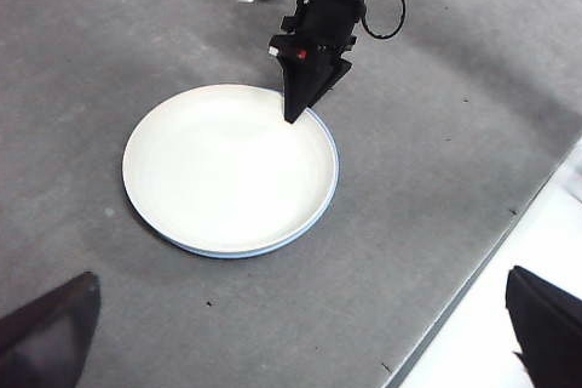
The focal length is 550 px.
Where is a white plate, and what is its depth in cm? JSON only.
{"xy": [230, 181], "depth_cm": 55.5}
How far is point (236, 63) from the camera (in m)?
0.676
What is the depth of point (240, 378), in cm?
44.2
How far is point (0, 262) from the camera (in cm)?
48.6
